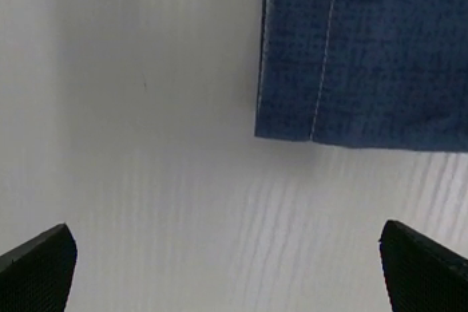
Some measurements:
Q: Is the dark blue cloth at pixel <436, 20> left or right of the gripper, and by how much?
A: right by 7.0 centimetres
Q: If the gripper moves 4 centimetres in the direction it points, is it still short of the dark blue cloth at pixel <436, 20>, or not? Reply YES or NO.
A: YES
